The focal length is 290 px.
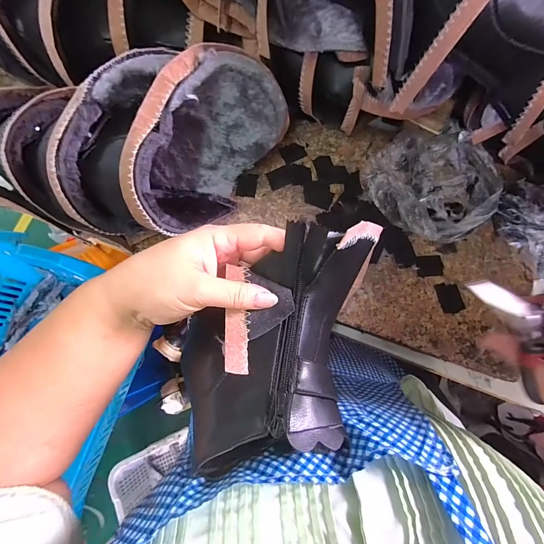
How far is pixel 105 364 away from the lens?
0.704ft

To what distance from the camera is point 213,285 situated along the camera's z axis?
191mm

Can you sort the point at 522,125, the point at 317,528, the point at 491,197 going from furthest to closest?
the point at 491,197, the point at 522,125, the point at 317,528

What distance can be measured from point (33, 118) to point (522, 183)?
24.01 inches

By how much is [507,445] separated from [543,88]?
2.356ft

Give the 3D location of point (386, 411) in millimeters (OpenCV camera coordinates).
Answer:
(96, 116, 237)

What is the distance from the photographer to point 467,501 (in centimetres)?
17.0

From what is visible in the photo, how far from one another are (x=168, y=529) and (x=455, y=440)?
20.4 centimetres

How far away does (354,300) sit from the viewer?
1.231ft

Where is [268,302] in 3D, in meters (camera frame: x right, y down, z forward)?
(-0.002, 0.022, 0.208)

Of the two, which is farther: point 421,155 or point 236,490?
point 421,155

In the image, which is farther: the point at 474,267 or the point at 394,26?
the point at 474,267

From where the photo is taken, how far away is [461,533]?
152 mm

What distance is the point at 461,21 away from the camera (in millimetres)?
231

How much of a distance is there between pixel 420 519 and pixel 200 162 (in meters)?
0.39

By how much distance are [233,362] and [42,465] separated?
164mm

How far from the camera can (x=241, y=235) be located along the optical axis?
0.21m

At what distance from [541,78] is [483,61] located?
56mm

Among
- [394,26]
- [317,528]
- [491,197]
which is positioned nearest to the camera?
[317,528]

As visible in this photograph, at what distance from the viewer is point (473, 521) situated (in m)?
0.16

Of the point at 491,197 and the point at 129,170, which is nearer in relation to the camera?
the point at 129,170

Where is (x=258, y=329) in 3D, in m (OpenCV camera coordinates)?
(-0.010, 0.041, 0.206)

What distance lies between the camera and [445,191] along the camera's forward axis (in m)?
0.41
